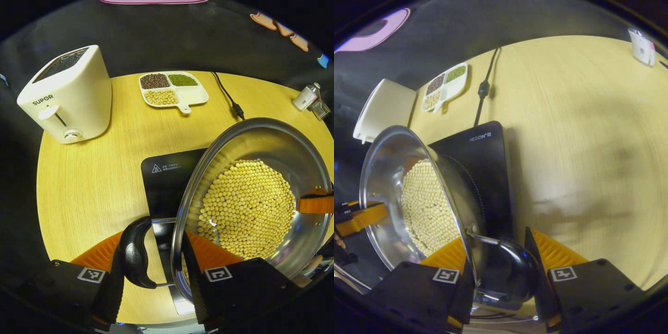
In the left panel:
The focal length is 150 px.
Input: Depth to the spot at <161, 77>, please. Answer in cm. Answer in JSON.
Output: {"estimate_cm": 31}
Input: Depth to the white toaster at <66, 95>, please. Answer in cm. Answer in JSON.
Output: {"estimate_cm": 13}
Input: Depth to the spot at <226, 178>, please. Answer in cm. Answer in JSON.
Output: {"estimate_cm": 19}
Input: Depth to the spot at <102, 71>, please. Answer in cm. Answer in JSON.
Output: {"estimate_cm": 21}
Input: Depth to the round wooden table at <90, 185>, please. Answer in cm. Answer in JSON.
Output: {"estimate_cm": 21}
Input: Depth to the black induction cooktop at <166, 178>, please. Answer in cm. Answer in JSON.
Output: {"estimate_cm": 20}
